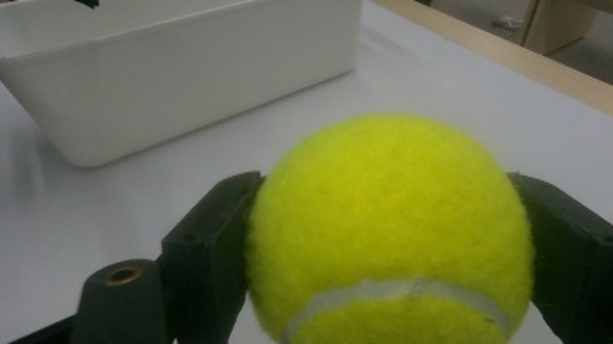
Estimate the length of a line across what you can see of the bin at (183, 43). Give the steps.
Physical size: about 26.1 cm
Edges: (10, 92), (359, 27)
Size in pixels = sqrt((359 - 10)^2 + (92 - 27)^2) = 355 px
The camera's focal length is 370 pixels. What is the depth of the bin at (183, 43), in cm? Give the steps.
Depth = focal length * physical size / size in pixels = 370 * 26.1 / 355 = 27.2 cm
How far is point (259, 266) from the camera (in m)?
0.078
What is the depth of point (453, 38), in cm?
48.9
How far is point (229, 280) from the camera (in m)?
0.074
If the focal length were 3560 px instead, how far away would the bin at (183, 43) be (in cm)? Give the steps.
Depth = focal length * physical size / size in pixels = 3560 * 26.1 / 355 = 261.7 cm
